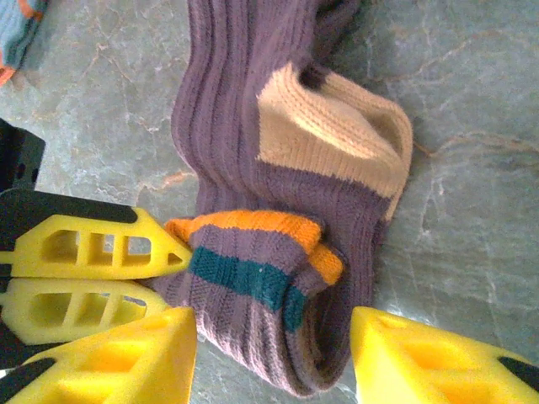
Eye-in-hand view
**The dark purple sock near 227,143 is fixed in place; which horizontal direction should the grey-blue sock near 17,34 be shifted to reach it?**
right

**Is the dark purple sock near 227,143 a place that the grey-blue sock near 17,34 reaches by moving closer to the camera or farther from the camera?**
closer

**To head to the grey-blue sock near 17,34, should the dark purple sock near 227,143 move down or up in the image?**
up

